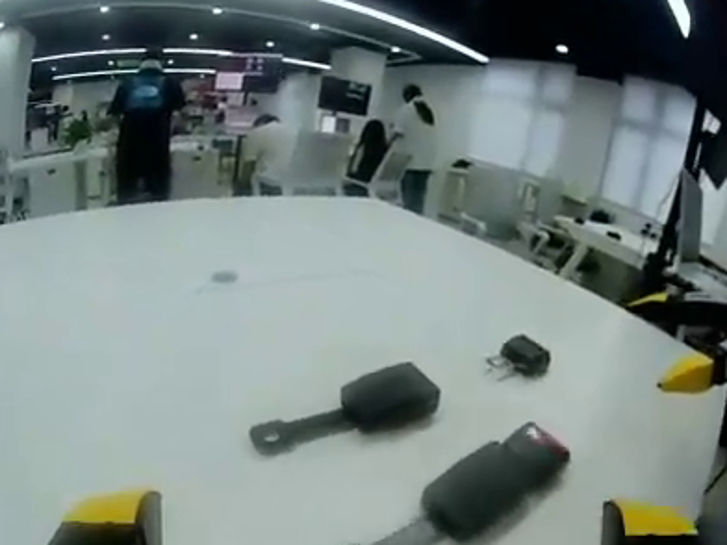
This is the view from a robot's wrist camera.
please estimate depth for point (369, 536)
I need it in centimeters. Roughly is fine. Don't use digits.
Twenty centimetres
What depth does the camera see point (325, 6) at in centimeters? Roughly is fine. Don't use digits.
Four hundred fifty-seven centimetres
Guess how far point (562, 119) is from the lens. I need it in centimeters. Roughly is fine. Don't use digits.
Four hundred fifty-seven centimetres
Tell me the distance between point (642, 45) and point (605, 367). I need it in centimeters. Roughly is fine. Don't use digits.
Five hundred six centimetres
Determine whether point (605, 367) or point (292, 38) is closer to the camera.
Point (605, 367)
